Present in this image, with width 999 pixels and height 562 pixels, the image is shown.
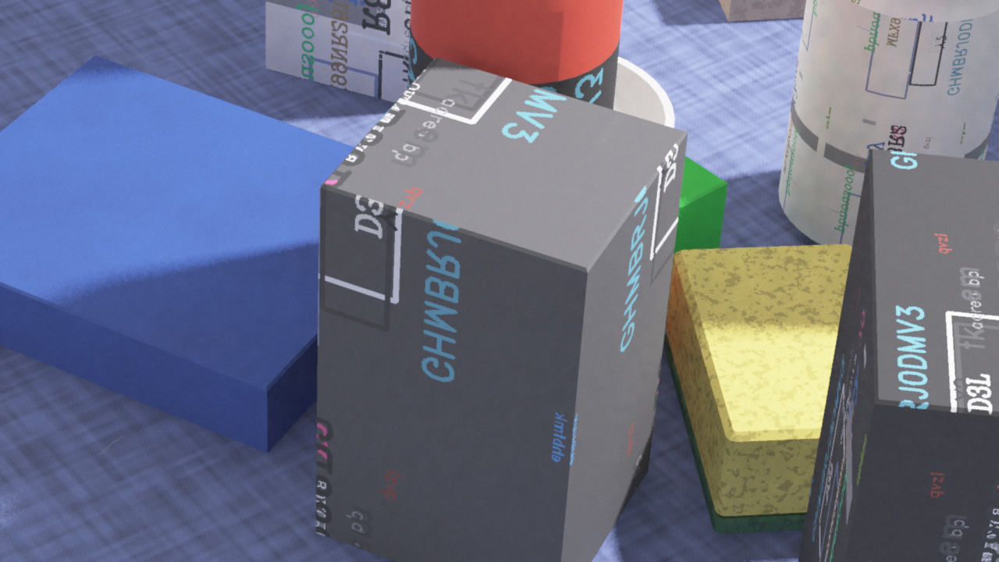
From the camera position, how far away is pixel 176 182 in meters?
0.82

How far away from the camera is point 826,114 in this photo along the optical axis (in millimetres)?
819

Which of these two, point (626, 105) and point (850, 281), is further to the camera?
point (626, 105)

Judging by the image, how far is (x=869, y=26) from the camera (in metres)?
0.79

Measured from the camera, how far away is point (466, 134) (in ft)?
2.23

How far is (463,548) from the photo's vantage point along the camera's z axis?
71.3cm

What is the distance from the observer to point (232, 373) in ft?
2.46

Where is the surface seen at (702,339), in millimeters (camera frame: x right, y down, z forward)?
(59, 17, 754)

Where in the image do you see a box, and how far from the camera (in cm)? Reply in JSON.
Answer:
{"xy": [165, 248], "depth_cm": 79.4}

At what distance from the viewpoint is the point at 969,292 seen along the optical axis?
1.953 feet

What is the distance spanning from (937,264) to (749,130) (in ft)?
1.01

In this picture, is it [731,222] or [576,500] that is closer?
[576,500]

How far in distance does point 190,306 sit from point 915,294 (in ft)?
0.85

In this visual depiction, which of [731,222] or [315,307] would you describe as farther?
[731,222]

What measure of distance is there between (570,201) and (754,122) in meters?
0.26

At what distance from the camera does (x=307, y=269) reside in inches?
31.09

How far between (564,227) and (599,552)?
125 mm

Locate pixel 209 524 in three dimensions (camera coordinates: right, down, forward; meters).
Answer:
(-0.083, 0.069, 0.737)
